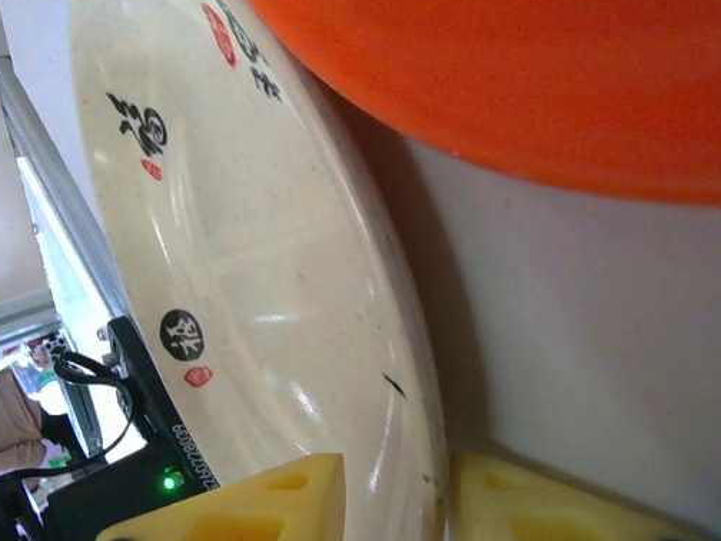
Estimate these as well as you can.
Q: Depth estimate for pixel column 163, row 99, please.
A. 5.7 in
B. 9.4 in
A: A
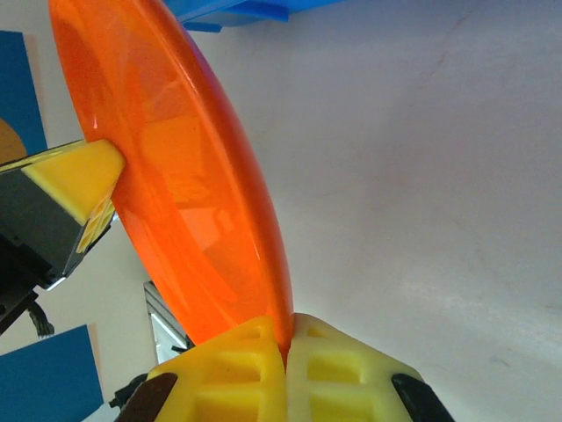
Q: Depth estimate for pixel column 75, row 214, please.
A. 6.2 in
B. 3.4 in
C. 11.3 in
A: A
